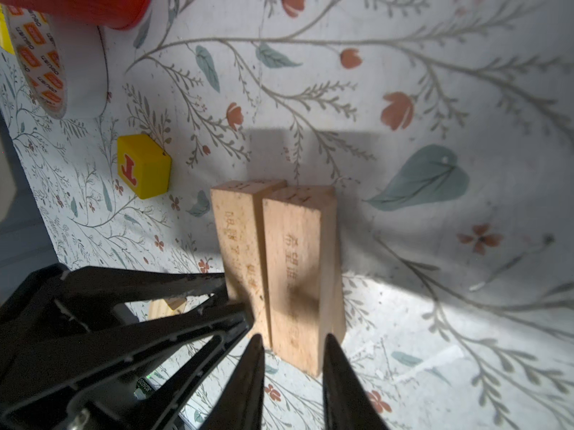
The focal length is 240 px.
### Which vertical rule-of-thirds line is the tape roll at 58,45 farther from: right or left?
right

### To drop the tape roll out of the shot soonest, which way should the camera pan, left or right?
right

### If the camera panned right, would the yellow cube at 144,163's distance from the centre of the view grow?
yes

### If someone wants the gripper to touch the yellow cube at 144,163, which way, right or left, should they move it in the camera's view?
left

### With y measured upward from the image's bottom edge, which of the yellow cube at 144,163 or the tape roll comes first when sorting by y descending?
the tape roll

